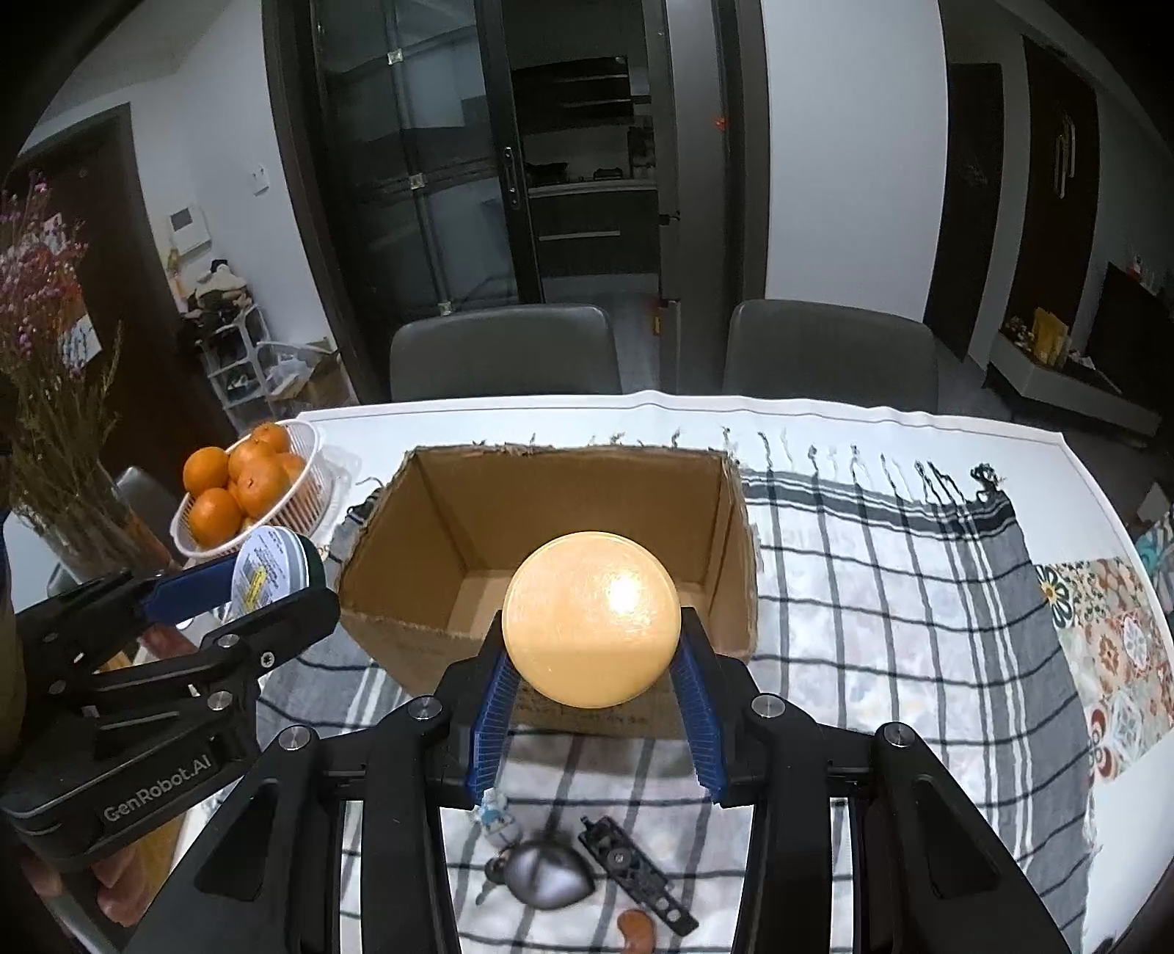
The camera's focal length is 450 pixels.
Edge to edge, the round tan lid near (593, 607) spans 4 centimeters.
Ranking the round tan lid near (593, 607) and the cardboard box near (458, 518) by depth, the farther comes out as the cardboard box.
